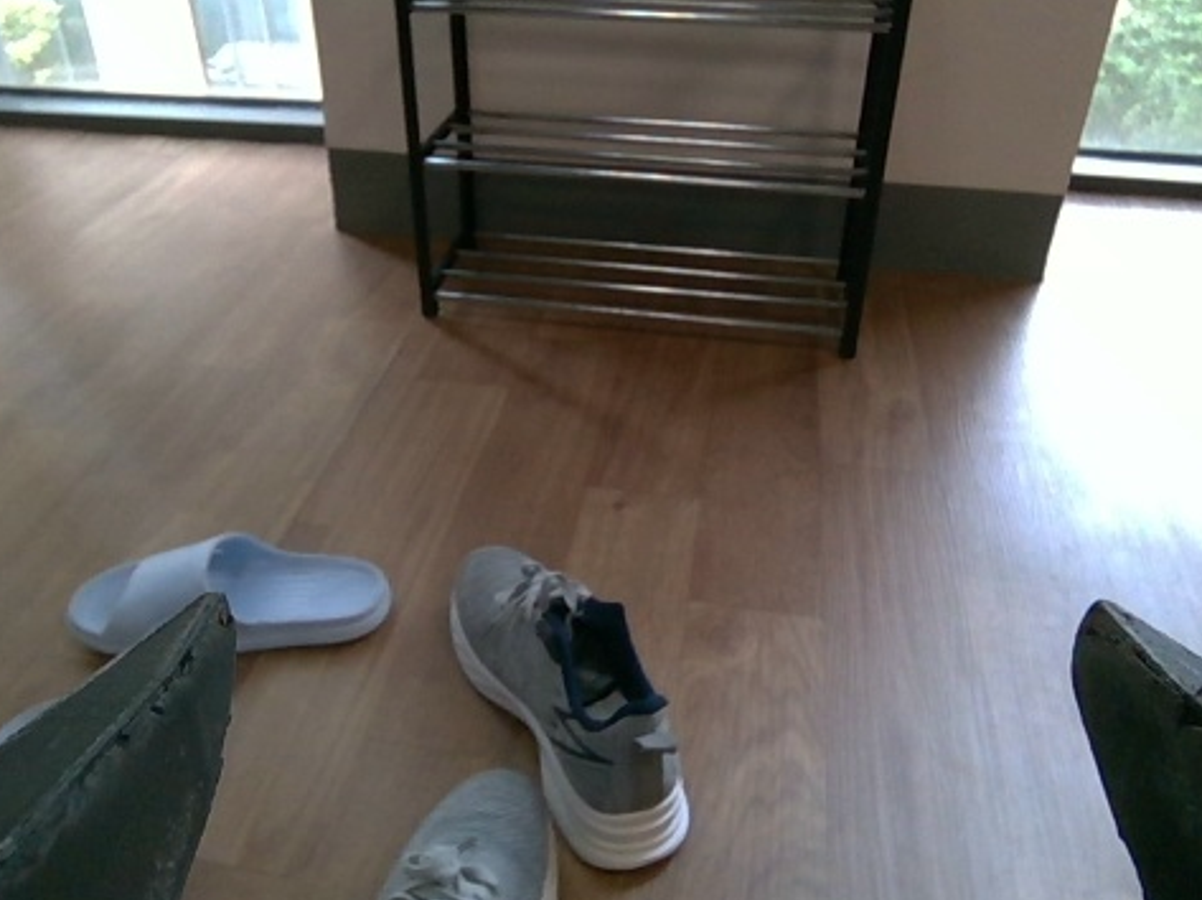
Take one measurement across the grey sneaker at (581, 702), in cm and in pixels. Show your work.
Real size ≈ 23.4 cm
Endpoints: (488, 547), (671, 852)
Size in pixels = sqrt((671 - 488)^2 + (852 - 547)^2) = 356 px
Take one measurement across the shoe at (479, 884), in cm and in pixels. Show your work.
Real size ≈ 9.5 cm
Endpoints: (387, 884), (555, 884)
Size in pixels = 555 - 387 = 168 px
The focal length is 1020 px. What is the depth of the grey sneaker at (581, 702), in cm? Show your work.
Distance = focal length * real size / size in pixels = 1020 * 23.4 / 356 = 67.0 cm
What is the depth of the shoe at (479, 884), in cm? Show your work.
Distance = focal length * real size / size in pixels = 1020 * 9.5 / 168 = 57.7 cm
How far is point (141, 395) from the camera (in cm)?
106.3
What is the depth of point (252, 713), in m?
0.73
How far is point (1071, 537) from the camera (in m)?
0.88
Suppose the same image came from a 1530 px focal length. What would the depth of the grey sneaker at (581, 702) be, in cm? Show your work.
Distance = focal length * real size / size in pixels = 1530 * 23.4 / 356 = 100.6 cm
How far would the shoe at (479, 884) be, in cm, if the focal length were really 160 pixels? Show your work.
Distance = focal length * real size / size in pixels = 160 * 9.5 / 168 = 9.0 cm
